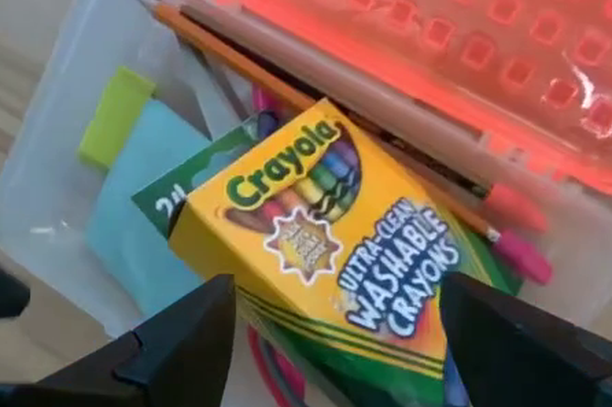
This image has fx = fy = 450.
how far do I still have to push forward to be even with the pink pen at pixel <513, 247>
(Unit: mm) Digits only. 43
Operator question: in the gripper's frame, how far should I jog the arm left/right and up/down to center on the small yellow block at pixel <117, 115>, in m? left: 0.092 and up: 0.029
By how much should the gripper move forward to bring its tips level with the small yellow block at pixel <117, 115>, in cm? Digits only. 10.2
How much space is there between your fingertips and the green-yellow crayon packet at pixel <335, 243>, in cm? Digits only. 2.1
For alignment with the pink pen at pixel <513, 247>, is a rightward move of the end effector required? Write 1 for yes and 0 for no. 1
